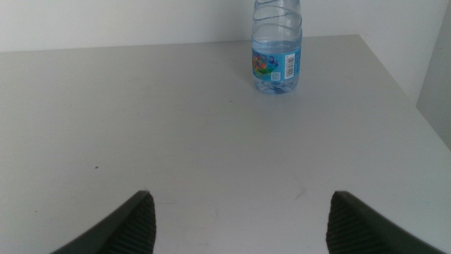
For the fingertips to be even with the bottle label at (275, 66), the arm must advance 13.0 inches.
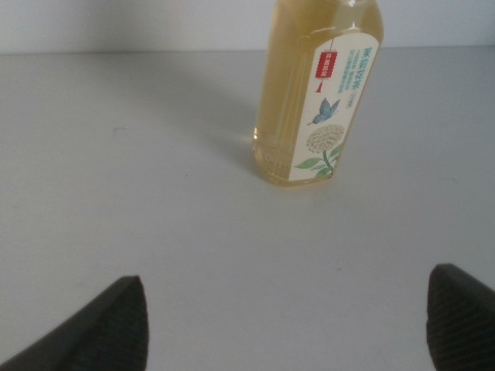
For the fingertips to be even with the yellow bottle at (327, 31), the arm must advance 6.9 inches.
